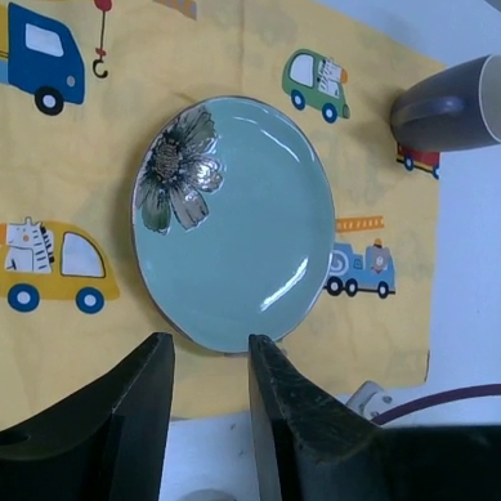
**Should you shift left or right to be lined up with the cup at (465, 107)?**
right

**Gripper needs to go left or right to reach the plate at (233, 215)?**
right

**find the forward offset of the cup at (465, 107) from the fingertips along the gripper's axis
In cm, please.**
32.0 cm

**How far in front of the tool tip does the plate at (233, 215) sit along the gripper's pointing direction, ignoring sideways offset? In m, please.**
0.218 m

